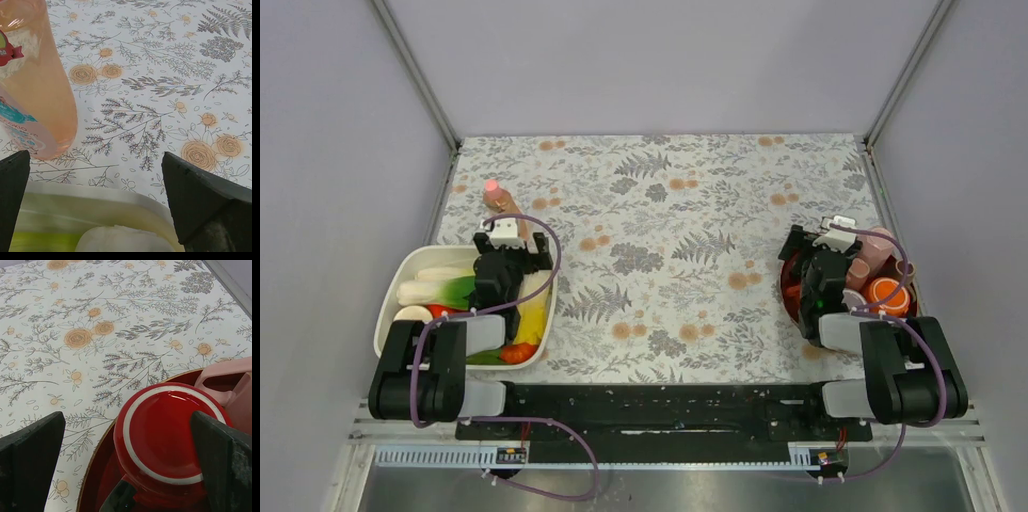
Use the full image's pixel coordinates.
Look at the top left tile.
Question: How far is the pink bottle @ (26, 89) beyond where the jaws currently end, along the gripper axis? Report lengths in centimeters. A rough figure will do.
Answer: Roughly 3 cm.

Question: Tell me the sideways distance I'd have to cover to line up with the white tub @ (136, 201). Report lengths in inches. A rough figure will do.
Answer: Right 1 in.

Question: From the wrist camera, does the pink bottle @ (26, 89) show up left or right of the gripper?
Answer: Left.

